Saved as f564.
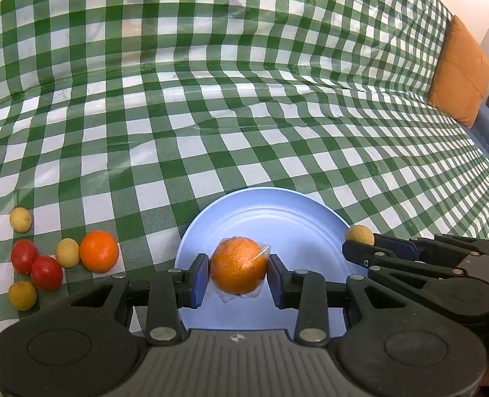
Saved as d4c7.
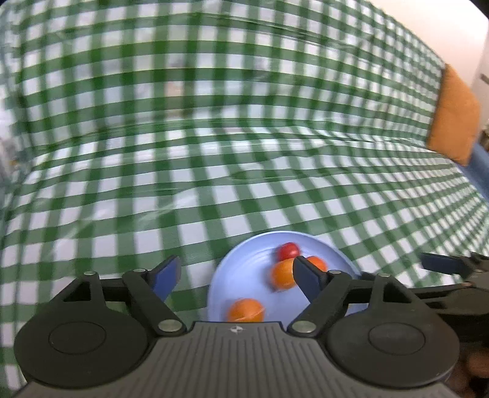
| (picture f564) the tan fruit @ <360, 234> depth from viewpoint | 0.20 m |
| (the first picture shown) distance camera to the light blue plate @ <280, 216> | 0.27 m |
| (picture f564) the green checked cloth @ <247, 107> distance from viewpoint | 0.37 m |
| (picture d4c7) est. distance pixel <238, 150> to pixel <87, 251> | 0.31 m |
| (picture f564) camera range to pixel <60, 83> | 0.31 m |
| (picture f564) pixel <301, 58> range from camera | 0.49 m |
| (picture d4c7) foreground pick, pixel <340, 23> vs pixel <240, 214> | pixel <240, 214> |
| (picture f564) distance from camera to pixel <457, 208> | 0.41 m |
